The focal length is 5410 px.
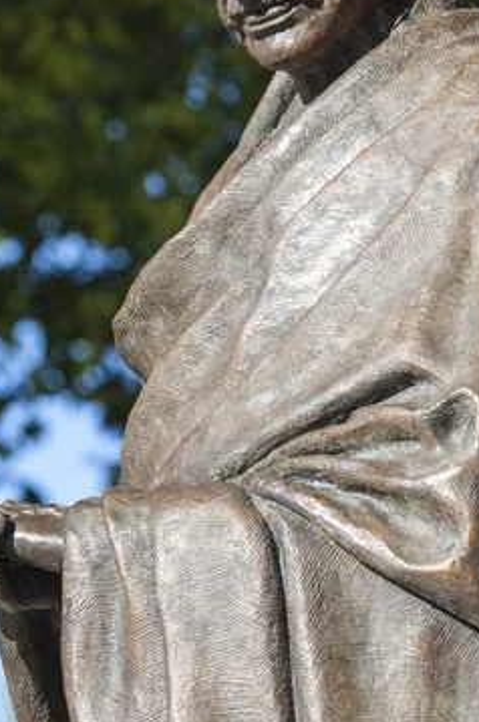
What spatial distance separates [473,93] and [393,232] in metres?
0.31

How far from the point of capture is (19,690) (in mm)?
8981

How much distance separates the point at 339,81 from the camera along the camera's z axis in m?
8.91

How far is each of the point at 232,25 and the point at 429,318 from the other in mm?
1022

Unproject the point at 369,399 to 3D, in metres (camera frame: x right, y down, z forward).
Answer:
(0.20, 0.06, 8.23)

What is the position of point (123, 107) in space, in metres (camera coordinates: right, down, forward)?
(-0.52, -1.13, 24.18)

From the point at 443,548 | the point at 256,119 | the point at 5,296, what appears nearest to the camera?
the point at 443,548

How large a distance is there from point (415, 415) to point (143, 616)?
54 cm

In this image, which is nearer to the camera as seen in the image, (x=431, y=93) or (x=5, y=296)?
(x=431, y=93)

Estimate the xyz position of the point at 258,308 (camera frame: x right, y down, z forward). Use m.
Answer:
(0.03, -0.08, 8.58)

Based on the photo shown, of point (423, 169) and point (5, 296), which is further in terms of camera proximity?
point (5, 296)

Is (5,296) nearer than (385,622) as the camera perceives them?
No

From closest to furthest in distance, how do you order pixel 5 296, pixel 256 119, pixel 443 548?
pixel 443 548 < pixel 256 119 < pixel 5 296

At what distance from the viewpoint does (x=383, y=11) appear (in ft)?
30.0

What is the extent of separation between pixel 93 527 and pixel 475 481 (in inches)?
29.0

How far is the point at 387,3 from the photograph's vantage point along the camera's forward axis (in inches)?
361

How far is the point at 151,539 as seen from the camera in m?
8.27

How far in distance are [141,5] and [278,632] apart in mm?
15989

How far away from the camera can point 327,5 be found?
8.99 meters

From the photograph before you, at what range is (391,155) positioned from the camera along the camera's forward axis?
28.2 feet

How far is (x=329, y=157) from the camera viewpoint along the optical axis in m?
8.74

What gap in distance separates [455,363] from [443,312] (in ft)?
0.41

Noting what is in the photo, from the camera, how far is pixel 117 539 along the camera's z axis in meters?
8.34
